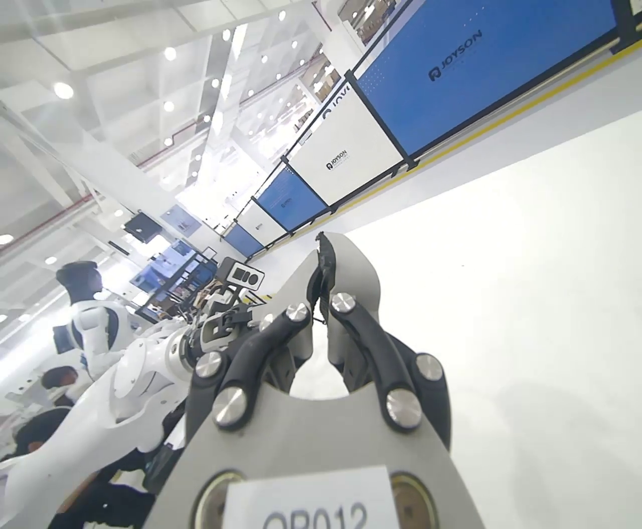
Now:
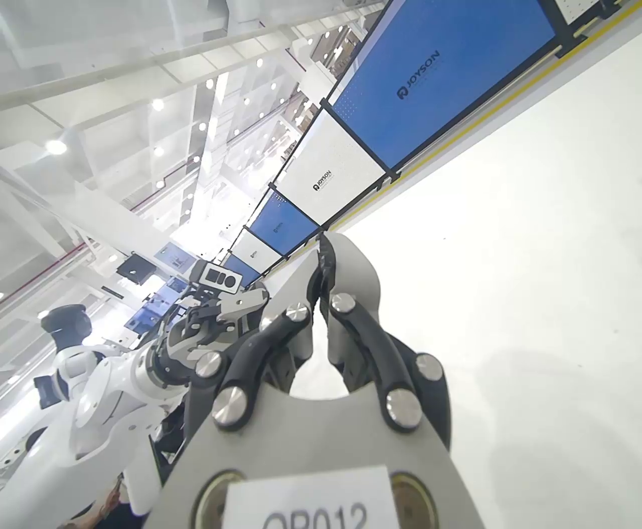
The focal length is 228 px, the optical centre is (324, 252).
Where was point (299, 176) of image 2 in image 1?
[313, 152]
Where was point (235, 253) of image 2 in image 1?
[241, 223]
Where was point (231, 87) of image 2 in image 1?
[249, 41]
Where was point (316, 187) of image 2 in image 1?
[329, 166]
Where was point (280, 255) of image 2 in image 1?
[285, 231]
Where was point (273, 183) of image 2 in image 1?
[285, 156]
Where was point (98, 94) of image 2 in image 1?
[108, 35]
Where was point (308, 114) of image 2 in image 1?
[328, 80]
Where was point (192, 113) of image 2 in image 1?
[205, 67]
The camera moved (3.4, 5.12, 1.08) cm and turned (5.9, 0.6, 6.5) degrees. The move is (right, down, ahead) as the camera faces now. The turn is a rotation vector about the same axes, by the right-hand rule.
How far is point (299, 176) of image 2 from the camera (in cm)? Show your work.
Match in image 1: (313, 152)
Lens distortion: small
Corrected for the turn = (313, 152) rotated by (-5.9, -0.6, -6.5) degrees = (302, 181)
Parallax in y = 181 - 176 = 5 px, too small to triangulate
Depth ≈ 291.6 cm
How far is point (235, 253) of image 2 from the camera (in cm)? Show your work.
Match in image 1: (241, 223)
Lens distortion: small
Corrected for the turn = (241, 223) rotated by (-5.9, -0.6, -6.5) degrees = (237, 256)
Parallax in y = 256 - 253 = 3 px, too small to triangulate
Depth ≈ 466.9 cm
